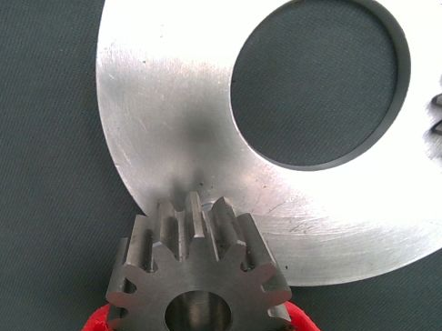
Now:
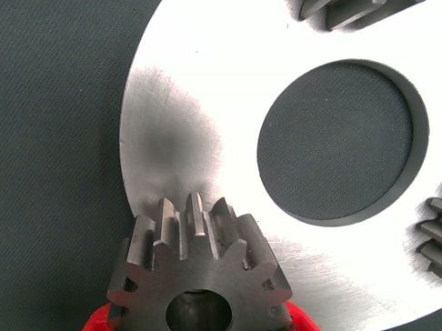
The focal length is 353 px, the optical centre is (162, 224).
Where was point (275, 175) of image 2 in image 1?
[256, 128]
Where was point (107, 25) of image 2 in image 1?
[69, 14]
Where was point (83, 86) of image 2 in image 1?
[59, 77]
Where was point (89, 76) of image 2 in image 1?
[63, 66]
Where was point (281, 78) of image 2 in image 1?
[241, 28]
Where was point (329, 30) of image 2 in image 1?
out of view
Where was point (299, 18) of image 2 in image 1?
out of view
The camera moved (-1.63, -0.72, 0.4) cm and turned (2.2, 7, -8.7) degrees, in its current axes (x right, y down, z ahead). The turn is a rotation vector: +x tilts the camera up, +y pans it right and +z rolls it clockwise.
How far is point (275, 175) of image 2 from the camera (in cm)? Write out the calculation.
Same point in image 1: (256, 128)
Lens distortion: small
Corrected for the turn = (256, 128) rotated by (-2.2, -7, 8.7) degrees = (222, 156)
Disparity in x = 222 − 275 = -53 px
Pixels from centre = 222 − 162 = 60 px
Depth = (focal length × move right − pixels from centre × move ahead) / disparity = (353 × (-1.63) − 60 × 0.4) / (-53) = (-575.39 − 24) / (-53) = -599.39 / (-53) = 11.3 cm
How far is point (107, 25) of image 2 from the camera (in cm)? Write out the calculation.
Same point in image 1: (69, 14)
Lens distortion: small
Corrected for the turn = (69, 14) rotated by (-2.2, -7, 8.7) degrees = (57, 10)
Disparity in x = 57 − 107 = -50 px
Pixels from centre = 57 − 162 = -105 px
Depth = (focal length × move right − pixels from centre × move ahead) / disparity = (353 × (-1.63) − (-105) × 0.4) / (-50) = (-575.39 − (-42)) / (-50) = -533.39 / (-50) = 10.7 cm
